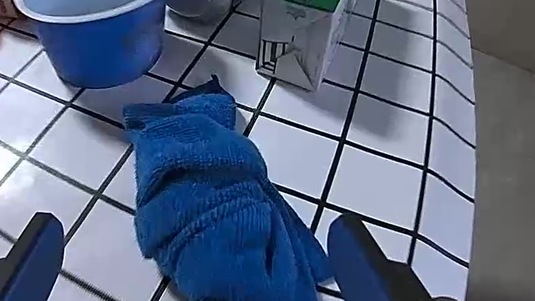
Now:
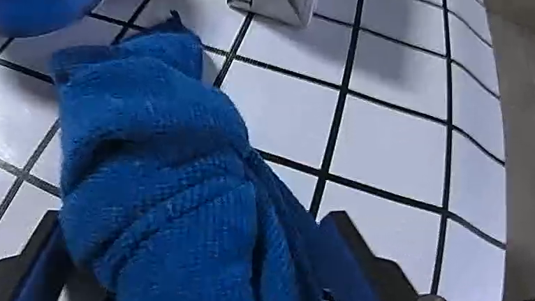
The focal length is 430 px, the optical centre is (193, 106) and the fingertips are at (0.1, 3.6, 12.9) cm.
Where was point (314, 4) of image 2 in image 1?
[323, 72]
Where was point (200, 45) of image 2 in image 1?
[233, 103]
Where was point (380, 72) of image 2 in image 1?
[372, 127]
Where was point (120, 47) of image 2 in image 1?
[178, 104]
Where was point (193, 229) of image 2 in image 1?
[229, 227]
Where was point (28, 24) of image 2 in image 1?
[99, 79]
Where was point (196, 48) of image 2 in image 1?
[231, 106]
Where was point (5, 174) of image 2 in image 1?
[82, 193]
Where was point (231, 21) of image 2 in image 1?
[258, 84]
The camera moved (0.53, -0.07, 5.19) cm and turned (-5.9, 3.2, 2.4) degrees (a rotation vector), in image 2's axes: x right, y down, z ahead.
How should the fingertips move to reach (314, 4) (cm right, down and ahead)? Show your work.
Same point in image 1: (323, 72)
Lens distortion: too large to triangulate
Estimated depth ~ 17.5 cm
Right of the camera ~ 5.2 cm
Down from the camera ~ -4.4 cm
From the fingertips = (right, down, depth) - fingertips = (5.2, -4.4, 17.5) - (0.1, 3.6, 12.9) = (5.1, -8.0, 4.6) cm
Between the fingers? no
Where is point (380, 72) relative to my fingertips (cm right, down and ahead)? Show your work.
Same point in image 1: (372, 127)
Lens distortion: large, but it has little effect on this depth
Without the rotation = (372, 127) rotated by (5.9, -3.2, -2.4) degrees = (344, 76)
Disparity in x = 344 - 380 = -36 px
Pixels from centre = 344 - 193 = 151 px
Depth = (focal length * move right - pixels from centre * move ahead) / disparity = (430 * 0.53 - 151 * 5.19) / (-36) = (227.9 - 783.69) / (-36) = -555.79 / (-36) = 15.4 cm
Right of the camera ~ 7.2 cm
Down from the camera ~ -1.3 cm
From the fingertips = (right, down, depth) - fingertips = (7.2, -1.3, 15.4) - (0.1, 3.6, 12.9) = (7.1, -4.9, 2.5) cm
Between the fingers? no
